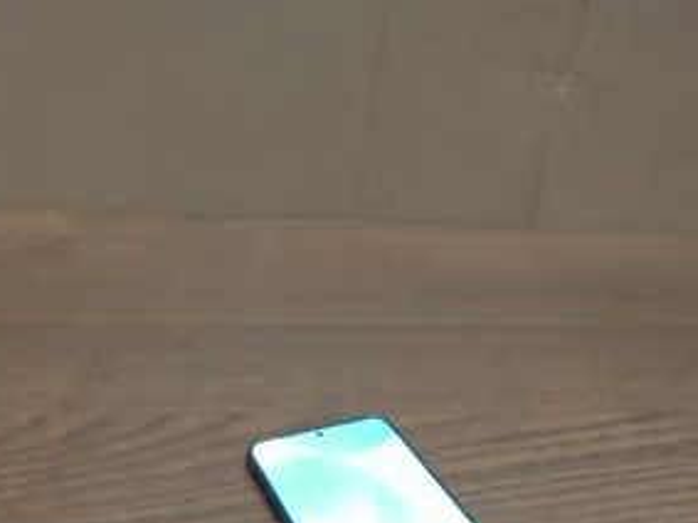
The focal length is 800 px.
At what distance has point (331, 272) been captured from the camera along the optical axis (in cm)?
54.9

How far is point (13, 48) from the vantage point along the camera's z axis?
54.3 cm

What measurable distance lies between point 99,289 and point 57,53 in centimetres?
17.8

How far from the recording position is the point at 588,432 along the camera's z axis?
1.380 ft

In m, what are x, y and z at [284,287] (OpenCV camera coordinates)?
(-0.043, 0.018, 0.523)

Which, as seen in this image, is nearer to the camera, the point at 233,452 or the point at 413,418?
the point at 233,452

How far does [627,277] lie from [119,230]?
0.371 m

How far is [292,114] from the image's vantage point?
597 mm

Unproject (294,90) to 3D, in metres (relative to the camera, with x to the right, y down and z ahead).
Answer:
(-0.041, -0.123, 0.590)

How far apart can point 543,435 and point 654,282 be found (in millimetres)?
234

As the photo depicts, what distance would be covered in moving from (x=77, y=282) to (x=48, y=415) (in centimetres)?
13.9

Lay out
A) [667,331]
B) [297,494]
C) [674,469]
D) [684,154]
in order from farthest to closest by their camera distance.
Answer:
[684,154], [667,331], [674,469], [297,494]

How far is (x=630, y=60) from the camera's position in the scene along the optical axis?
24.68 inches

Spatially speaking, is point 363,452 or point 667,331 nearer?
point 363,452

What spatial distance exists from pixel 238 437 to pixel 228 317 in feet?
0.377

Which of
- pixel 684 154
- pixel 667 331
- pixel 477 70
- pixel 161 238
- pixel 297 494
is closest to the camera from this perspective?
pixel 297 494

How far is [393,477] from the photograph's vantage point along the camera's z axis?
35.4 cm

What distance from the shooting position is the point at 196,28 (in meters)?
0.560

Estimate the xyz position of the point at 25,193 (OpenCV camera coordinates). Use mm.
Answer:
(-240, -50, 582)

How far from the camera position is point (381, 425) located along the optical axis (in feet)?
1.264

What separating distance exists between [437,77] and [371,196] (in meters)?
0.100

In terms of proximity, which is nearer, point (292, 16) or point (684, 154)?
point (292, 16)

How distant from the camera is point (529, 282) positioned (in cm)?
57.4
